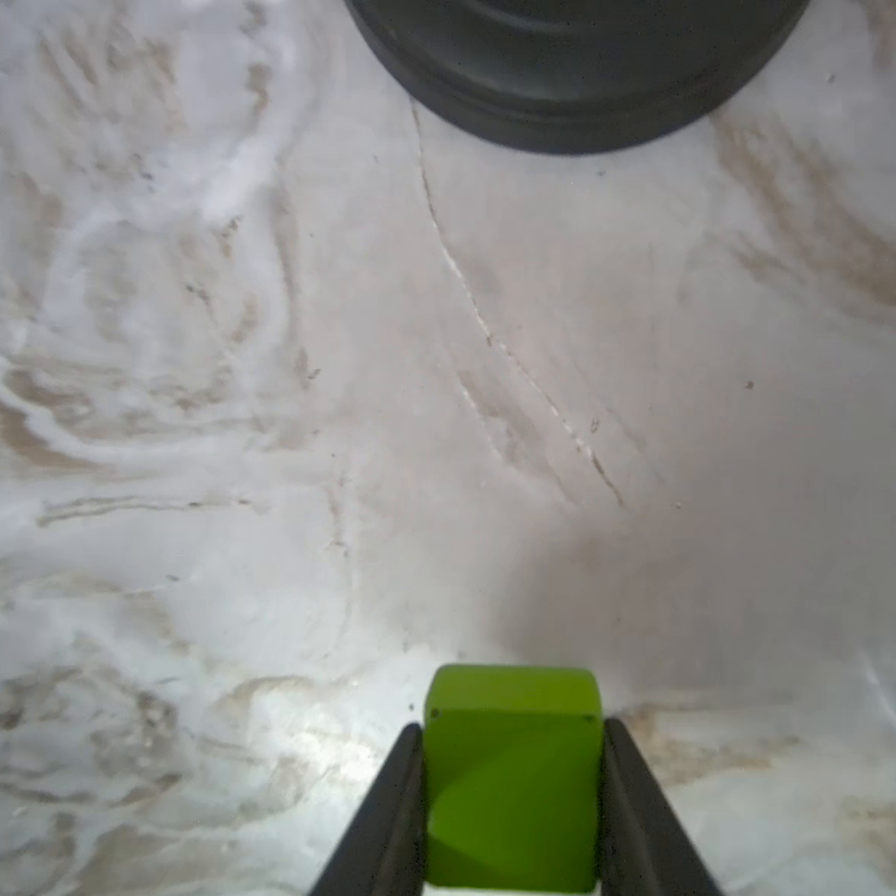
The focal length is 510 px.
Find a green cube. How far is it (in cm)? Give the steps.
Location: (516, 734)
Endpoints: (426, 774), (598, 781)
Span in pixels = sqrt((598 - 426)^2 + (781 - 774)^2) = 172 px
Actual span ≈ 2.8 cm
Distance = focal length * actual span / span in pixels = 510 * 2.8 / 172 = 8.3 cm
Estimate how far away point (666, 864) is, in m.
0.062
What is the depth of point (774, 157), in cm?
11.4
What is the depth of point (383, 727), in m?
0.124
